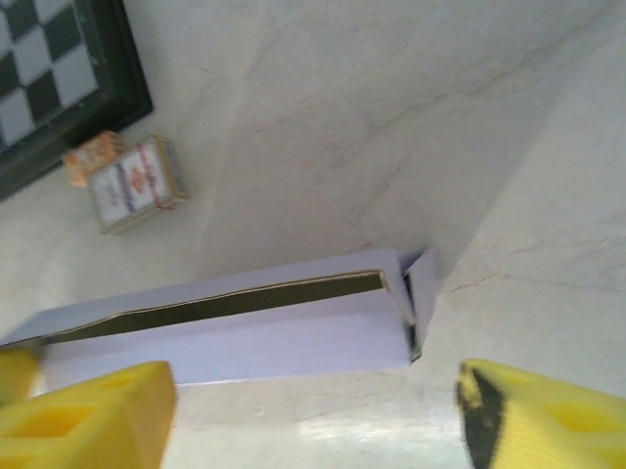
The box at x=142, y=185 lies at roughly three hundred twenty-one millimetres from the camera.
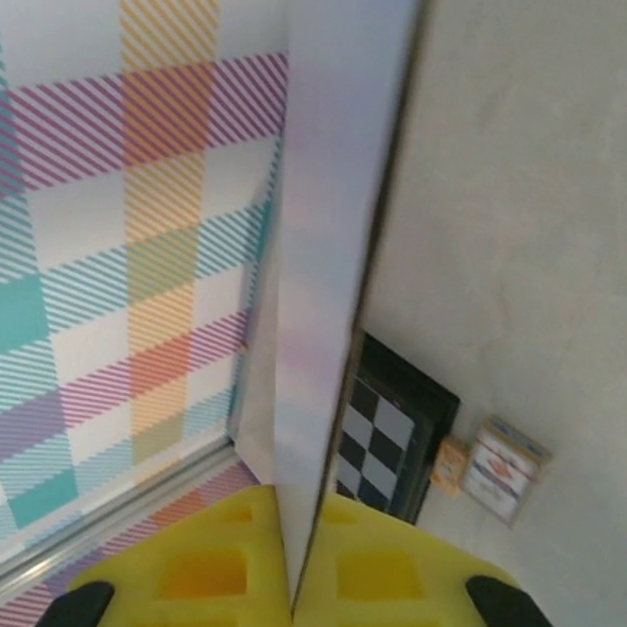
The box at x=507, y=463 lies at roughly four hundred seventy-two millimetres from the camera.
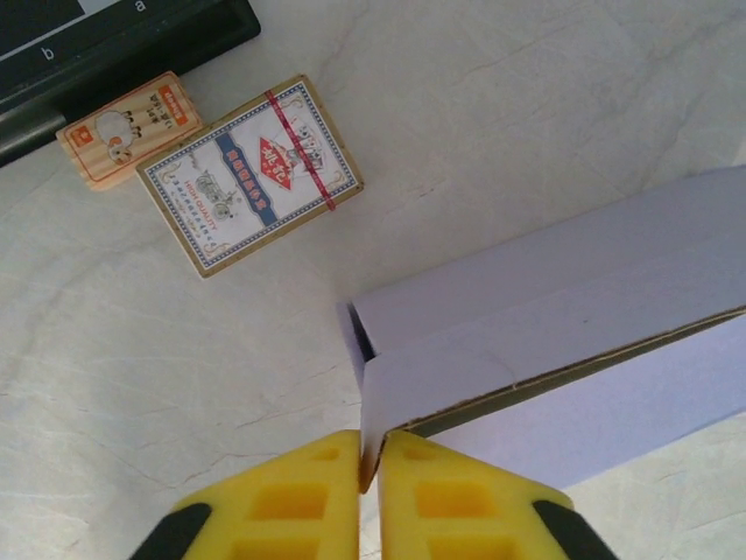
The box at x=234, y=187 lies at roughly two hundred seven millimetres from the camera.
